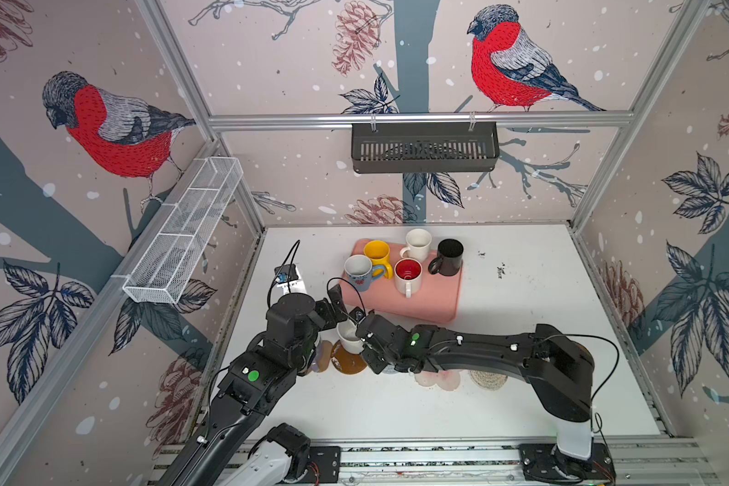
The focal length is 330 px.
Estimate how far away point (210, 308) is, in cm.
97.8
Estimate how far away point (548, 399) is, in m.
0.470
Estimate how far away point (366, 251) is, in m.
1.033
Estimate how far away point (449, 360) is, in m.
0.563
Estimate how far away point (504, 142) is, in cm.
103.3
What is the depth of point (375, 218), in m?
1.261
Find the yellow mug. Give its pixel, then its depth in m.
(379, 251), 1.059 m
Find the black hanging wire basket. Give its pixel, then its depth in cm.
(377, 148), 96.3 cm
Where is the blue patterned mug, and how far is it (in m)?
(359, 283), 0.984 m
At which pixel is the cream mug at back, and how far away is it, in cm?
(418, 240), 109.7 cm
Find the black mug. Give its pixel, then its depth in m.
(448, 261), 1.043 m
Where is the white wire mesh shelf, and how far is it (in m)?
(161, 273), 0.709 m
